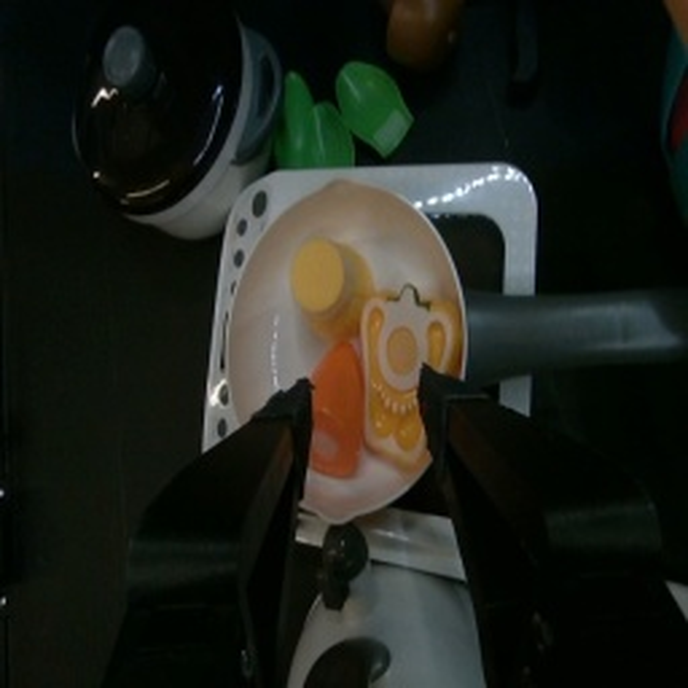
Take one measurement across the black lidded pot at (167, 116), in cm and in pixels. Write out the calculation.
Physical span ≈ 11.5 cm
Edges: (81, 90), (268, 137)
Span in pixels = √((268 − 81)² + (137 − 90)²) = 193 px
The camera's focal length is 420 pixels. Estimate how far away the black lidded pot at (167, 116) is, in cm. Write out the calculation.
Depth = focal length × physical span / span in pixels = 420 × 11.5 / 193 = 25.0 cm
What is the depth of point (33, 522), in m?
0.297
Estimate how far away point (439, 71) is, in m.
0.262
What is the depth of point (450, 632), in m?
0.179
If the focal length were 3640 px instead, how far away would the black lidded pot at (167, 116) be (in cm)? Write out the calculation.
Depth = focal length × physical span / span in pixels = 3640 × 11.5 / 193 = 216.9 cm
